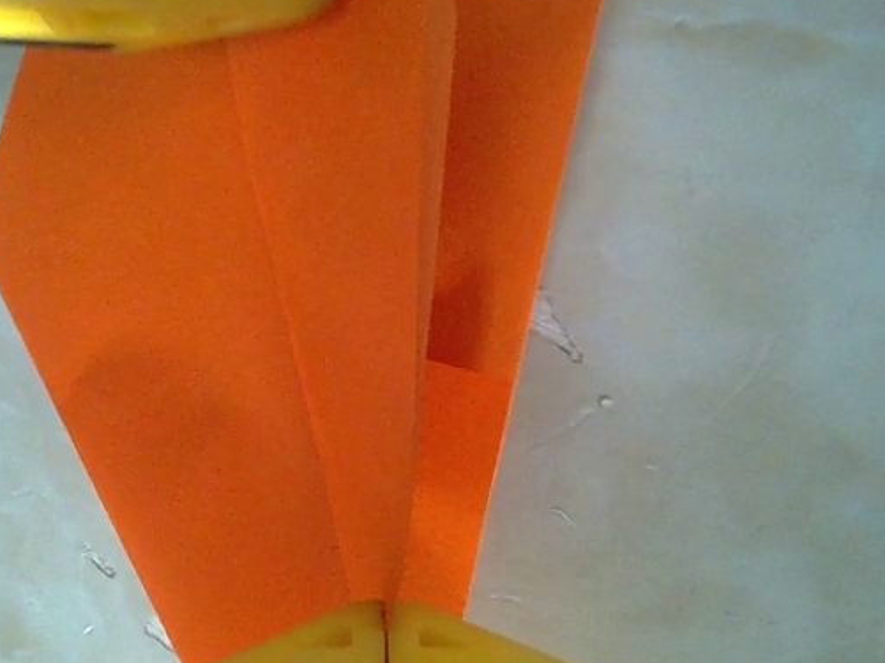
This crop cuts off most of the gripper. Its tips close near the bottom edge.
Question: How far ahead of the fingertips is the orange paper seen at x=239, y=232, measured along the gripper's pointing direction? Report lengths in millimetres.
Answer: 49mm

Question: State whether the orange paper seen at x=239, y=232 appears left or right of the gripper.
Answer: left

